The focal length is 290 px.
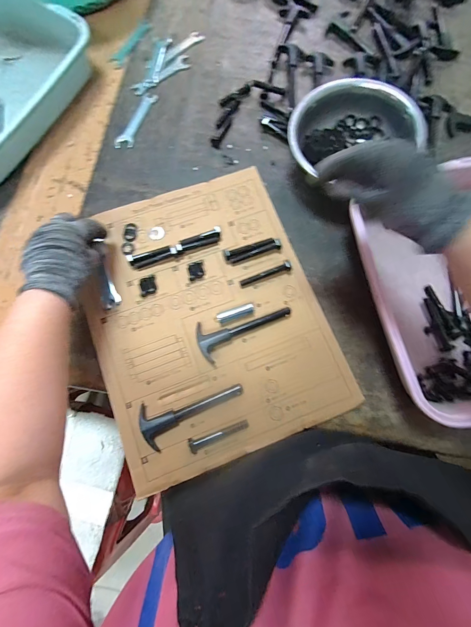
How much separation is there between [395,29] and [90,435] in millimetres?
932

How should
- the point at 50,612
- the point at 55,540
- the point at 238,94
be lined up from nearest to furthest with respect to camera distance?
the point at 50,612 < the point at 55,540 < the point at 238,94

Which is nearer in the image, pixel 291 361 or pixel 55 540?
pixel 55 540

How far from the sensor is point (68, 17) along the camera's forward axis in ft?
1.463

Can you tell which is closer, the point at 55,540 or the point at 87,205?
the point at 55,540

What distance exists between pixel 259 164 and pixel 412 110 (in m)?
0.214

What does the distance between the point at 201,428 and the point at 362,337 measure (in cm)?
24.6

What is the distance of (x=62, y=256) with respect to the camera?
303 mm

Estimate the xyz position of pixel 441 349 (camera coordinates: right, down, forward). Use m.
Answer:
(0.275, 0.048, 0.385)

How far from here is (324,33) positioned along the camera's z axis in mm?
528

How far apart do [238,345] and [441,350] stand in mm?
272

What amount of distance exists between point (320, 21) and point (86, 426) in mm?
887

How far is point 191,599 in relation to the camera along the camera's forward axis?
167 millimetres

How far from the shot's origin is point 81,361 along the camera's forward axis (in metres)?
0.382

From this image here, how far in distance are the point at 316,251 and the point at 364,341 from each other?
0.473 ft

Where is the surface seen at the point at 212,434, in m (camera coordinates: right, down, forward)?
(-0.029, 0.151, 0.359)

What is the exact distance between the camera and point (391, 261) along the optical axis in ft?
1.362

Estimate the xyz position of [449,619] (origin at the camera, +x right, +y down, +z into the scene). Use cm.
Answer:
(10.4, 14.8, 14.0)

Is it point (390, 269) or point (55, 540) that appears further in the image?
point (390, 269)

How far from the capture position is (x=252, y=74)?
0.497 m

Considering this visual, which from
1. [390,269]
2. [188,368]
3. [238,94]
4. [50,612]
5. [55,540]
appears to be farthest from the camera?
[238,94]

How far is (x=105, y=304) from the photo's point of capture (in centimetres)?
39.1

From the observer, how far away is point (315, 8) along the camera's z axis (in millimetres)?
541
